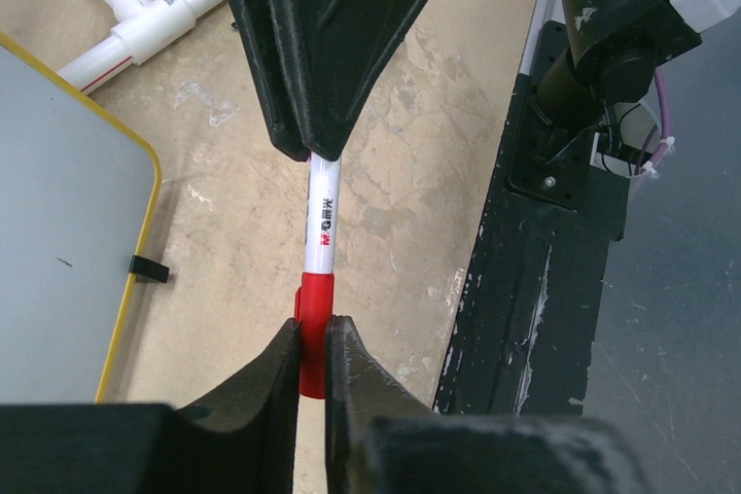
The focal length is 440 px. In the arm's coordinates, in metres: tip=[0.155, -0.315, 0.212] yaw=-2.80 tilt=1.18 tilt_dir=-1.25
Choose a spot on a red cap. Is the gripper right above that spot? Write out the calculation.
Red cap: pixel (314, 309)
Where the gripper would land: (321, 323)
Error right in the picture ≈ -0.003 m
Error up in the picture ≈ 0.003 m
Picture right, in the arm's axes = (cos(yaw), sin(yaw)) = (cos(-2.80), sin(-2.80)) = (-0.942, -0.335)
Picture up, in the arm's axes = (-sin(yaw), cos(yaw)) = (0.335, -0.942)
Move = error right × picture right + error up × picture up = -0.003 × (-0.942, -0.335) + 0.003 × (0.335, -0.942) = (0.004, -0.002) m
Target = tip + move = (0.155, -0.315) + (0.004, -0.002) = (0.159, -0.317) m
Distance to move = √(0.004² + (-0.002)²) = 0.004 m
Lined up (within 0.02 m)? 0.004 < 0.02, so yes
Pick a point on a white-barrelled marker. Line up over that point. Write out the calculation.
White-barrelled marker: pixel (322, 212)
Where the gripper would land: (321, 323)
Error right in the picture ≈ -0.002 m
Error up in the picture ≈ 0.035 m
Picture right, in the arm's axes = (cos(yaw), sin(yaw)) = (cos(-2.80), sin(-2.80)) = (-0.942, -0.335)
Picture up, in the arm's axes = (-sin(yaw), cos(yaw)) = (0.335, -0.942)
Move = error right × picture right + error up × picture up = -0.002 × (-0.942, -0.335) + 0.035 × (0.335, -0.942) = (0.014, -0.032) m
Target = tip + move = (0.155, -0.315) + (0.014, -0.032) = (0.169, -0.347) m
Distance to move = √(0.014² + (-0.032)²) = 0.035 m
Already lined up (within 0.02 m)? 0.035 ≥ 0.02, so no
